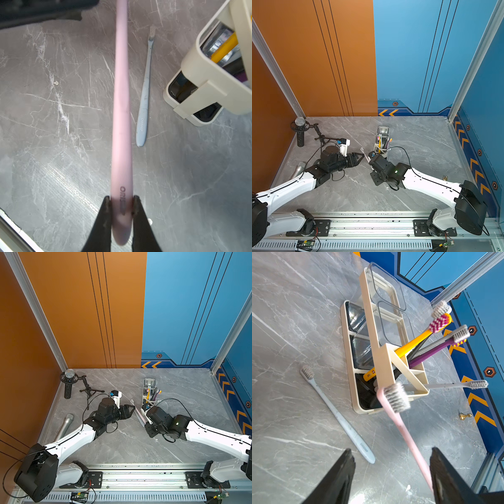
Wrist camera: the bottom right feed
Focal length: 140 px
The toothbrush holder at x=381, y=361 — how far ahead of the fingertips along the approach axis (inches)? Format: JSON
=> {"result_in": 5.0}
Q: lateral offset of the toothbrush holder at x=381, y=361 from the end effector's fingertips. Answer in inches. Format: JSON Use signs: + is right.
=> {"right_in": -0.7}
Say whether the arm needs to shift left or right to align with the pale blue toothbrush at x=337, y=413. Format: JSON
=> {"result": "left"}
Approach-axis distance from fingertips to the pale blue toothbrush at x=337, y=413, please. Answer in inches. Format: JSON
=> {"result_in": 4.5}
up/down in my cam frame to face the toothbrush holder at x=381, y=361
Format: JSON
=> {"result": "up"}
